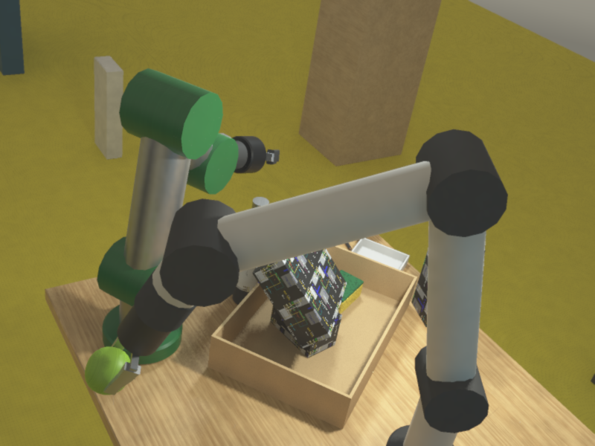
1. Depth of the box at column 304, row 294 from the viewer?
About 1.17 m.
2. If I'm looking through this camera, how far away is point column 265, row 299?
About 1.42 m.
3. How far does point column 561, row 427 lie from the point of view of this shot?
About 1.26 m.
